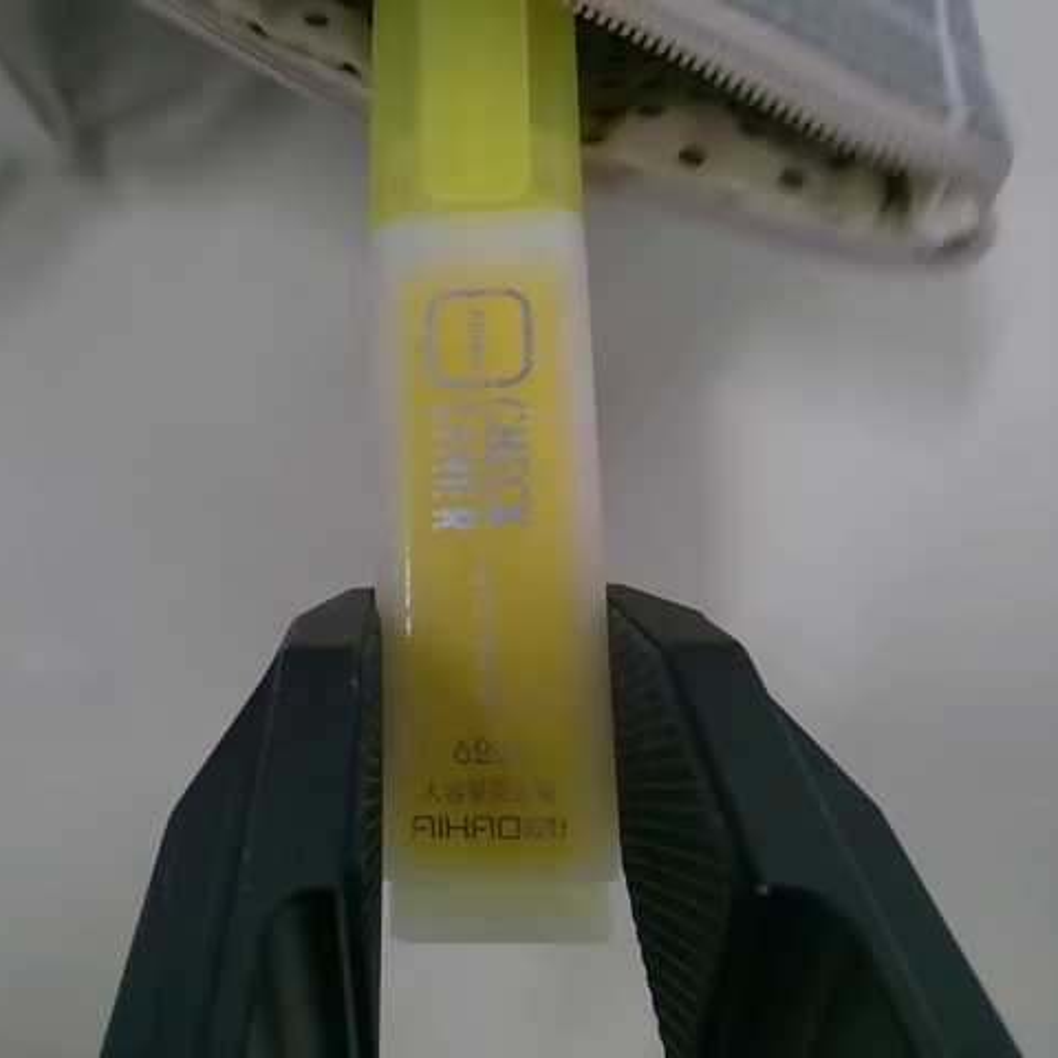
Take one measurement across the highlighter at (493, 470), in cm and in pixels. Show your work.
Actual size ≈ 2.2 cm
Edge pixels: (387, 477), (596, 465)
Size in the image = √((596 − 387)² + (477 − 465)²) = 209 px
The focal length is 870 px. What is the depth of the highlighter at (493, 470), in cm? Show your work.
Depth = focal length × actual size / size in the image = 870 × 2.2 / 209 = 9.2 cm
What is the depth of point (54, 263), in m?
0.167
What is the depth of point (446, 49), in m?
0.096
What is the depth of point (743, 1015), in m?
0.062
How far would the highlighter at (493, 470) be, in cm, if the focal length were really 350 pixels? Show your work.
Depth = focal length × actual size / size in the image = 350 × 2.2 / 209 = 3.7 cm
